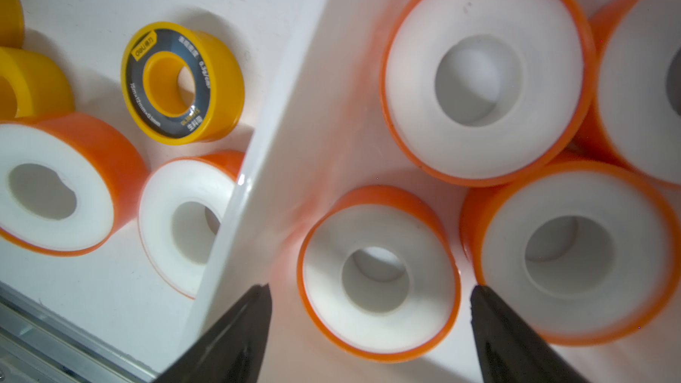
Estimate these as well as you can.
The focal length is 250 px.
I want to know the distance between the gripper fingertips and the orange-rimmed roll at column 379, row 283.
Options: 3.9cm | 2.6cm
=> 3.9cm
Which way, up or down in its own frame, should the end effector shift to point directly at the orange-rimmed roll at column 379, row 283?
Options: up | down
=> down
